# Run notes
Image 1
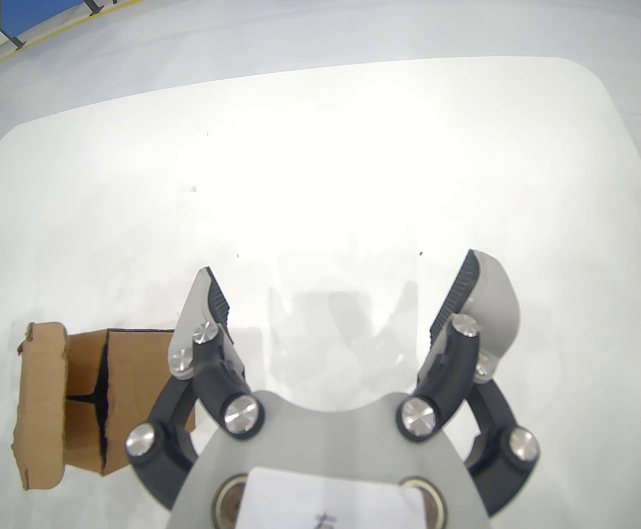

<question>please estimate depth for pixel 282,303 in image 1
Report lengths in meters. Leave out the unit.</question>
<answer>0.22</answer>
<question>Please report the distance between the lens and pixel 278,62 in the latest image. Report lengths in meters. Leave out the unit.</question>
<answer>1.38</answer>
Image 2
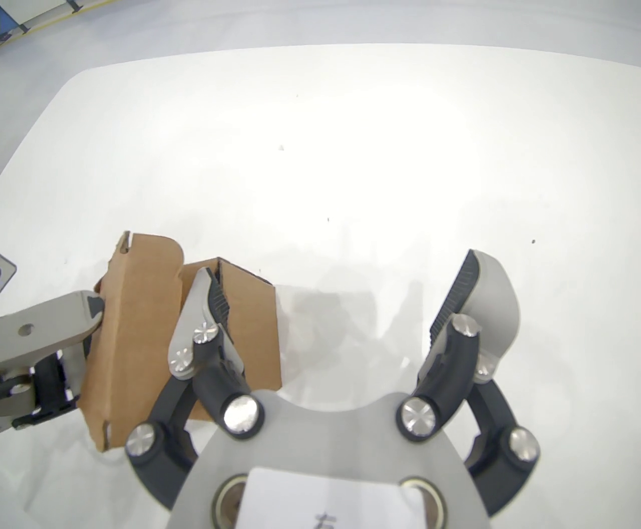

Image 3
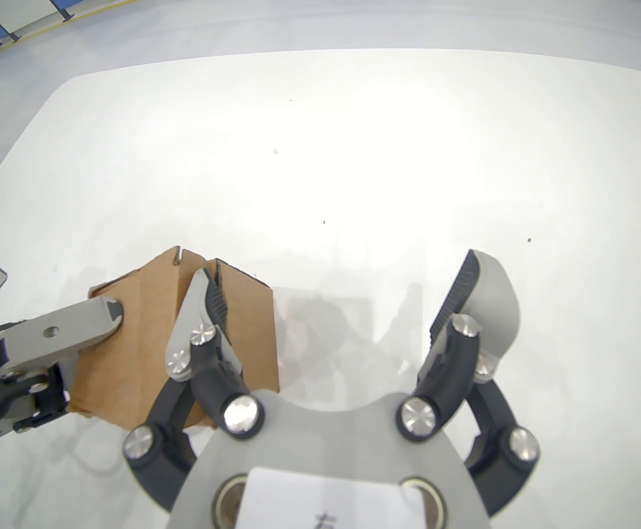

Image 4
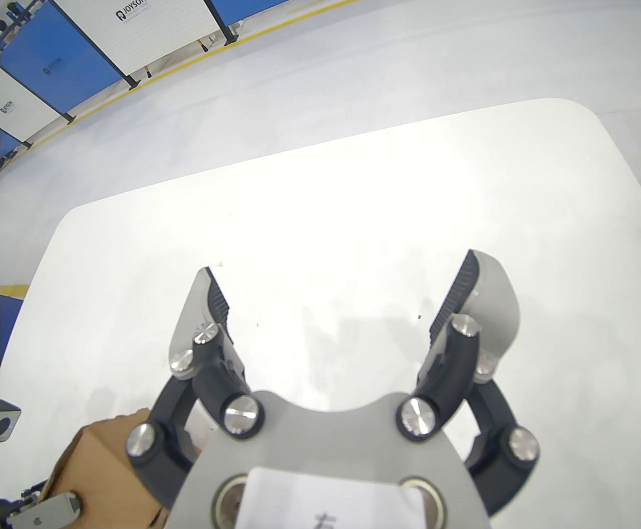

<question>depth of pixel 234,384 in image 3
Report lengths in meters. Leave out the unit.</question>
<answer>0.07</answer>
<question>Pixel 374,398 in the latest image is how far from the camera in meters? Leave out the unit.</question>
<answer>0.21</answer>
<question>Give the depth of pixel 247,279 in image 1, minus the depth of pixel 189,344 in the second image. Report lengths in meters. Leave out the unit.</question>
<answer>0.15</answer>
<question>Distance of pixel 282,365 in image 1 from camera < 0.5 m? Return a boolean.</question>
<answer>True</answer>
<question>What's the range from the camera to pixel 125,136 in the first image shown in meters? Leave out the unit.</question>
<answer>0.32</answer>
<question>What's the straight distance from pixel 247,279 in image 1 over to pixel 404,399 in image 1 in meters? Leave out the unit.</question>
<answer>0.19</answer>
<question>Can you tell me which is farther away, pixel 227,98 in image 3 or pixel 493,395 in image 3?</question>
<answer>pixel 227,98 in image 3</answer>
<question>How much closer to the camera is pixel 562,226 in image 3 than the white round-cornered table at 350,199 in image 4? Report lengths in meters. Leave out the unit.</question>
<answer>0.11</answer>
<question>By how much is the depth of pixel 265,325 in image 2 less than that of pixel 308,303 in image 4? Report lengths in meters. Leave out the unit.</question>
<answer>0.09</answer>
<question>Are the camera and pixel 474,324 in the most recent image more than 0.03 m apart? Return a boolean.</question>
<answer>True</answer>
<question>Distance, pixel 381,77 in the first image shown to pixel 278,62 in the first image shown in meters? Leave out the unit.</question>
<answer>1.49</answer>
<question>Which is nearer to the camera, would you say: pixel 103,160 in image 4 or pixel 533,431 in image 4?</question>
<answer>pixel 533,431 in image 4</answer>
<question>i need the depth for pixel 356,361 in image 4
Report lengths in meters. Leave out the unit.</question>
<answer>0.23</answer>
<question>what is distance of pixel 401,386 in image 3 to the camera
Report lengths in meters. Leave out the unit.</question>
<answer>0.17</answer>
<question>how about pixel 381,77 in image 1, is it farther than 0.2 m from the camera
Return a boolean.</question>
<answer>True</answer>
